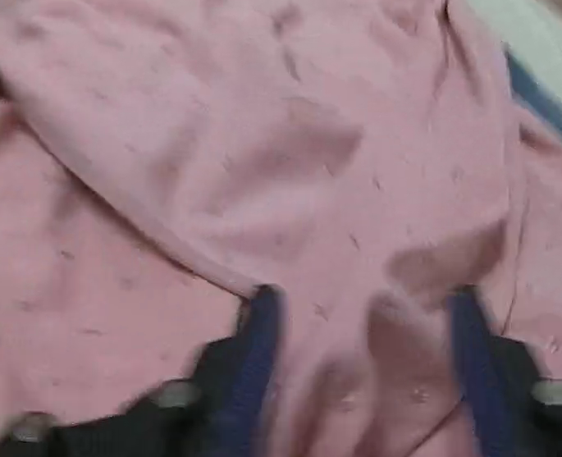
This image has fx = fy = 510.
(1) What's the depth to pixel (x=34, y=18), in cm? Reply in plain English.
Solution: The estimated depth of pixel (x=34, y=18) from the camera is 24.4cm.
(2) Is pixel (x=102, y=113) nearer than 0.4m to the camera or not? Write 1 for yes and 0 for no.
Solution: 1
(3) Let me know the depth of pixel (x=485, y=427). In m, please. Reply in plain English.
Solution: The range from the camera to pixel (x=485, y=427) is 0.081m.
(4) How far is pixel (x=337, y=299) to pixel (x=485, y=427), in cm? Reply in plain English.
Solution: The segment joining pixel (x=337, y=299) and pixel (x=485, y=427) has a length of 8.8cm.
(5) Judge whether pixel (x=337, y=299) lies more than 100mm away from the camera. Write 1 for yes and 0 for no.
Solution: 1
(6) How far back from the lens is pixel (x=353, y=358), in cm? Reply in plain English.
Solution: The distance between the lens and pixel (x=353, y=358) is 15.4cm.
